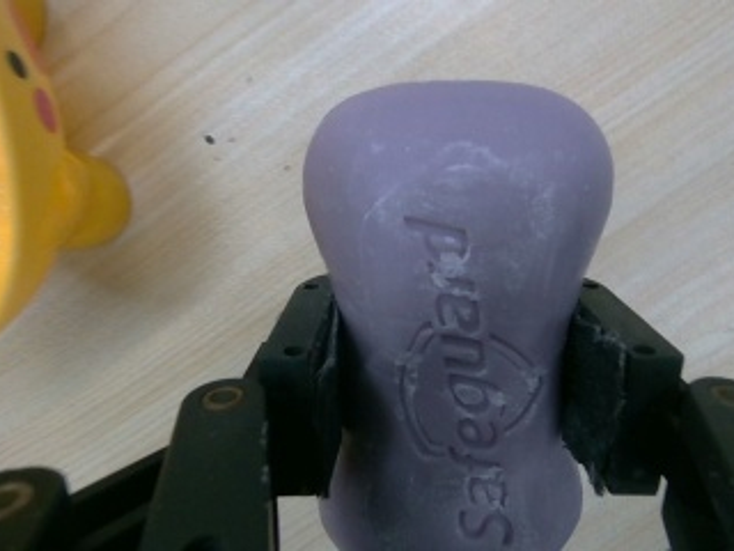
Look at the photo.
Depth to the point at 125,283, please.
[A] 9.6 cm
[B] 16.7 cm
B
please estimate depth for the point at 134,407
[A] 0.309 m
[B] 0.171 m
B
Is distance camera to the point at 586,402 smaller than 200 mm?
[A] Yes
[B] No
A
